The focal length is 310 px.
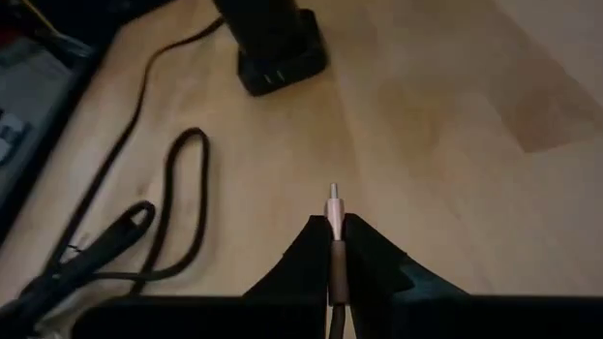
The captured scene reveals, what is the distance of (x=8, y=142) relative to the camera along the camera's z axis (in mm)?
2657

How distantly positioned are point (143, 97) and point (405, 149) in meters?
0.314

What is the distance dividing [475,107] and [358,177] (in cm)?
8.6

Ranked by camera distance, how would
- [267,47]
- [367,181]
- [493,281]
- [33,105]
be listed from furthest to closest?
[33,105], [267,47], [367,181], [493,281]

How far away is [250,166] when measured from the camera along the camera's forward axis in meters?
0.240

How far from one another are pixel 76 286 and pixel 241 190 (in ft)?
0.414

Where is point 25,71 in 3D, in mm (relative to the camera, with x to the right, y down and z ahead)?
(-3062, -1090, 3473)

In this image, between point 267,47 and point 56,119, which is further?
point 56,119

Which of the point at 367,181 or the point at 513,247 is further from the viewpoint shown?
the point at 367,181

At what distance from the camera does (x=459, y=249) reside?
0.153 m

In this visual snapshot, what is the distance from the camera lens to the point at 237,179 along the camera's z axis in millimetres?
237

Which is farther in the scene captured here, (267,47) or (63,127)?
(63,127)

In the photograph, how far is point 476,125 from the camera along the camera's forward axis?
0.190m

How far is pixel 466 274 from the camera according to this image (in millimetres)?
145

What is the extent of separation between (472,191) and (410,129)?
58 millimetres

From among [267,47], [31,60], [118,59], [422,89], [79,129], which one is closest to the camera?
[422,89]

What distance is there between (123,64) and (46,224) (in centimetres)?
25.9

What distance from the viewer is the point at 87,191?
0.301 metres

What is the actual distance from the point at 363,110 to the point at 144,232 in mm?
182

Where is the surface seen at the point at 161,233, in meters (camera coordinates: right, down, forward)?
(-0.103, 0.047, 0.228)

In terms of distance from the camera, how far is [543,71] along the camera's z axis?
193 millimetres

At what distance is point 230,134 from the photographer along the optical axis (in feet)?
0.887

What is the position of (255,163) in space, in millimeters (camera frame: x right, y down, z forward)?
(-35, -5, 240)
